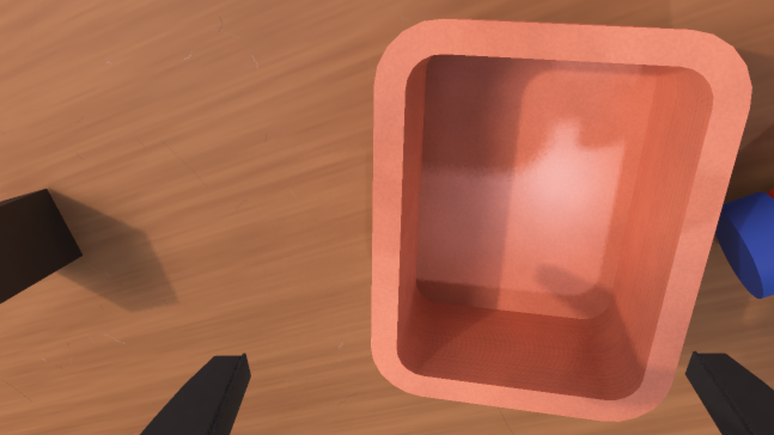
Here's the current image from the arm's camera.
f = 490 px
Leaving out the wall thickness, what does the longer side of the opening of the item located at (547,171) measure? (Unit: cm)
9.6
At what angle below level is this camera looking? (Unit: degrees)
65
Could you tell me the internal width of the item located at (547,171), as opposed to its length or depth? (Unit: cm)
7.2
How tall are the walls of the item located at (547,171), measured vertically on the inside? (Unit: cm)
4.2
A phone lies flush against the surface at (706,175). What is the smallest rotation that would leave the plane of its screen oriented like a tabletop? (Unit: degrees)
0
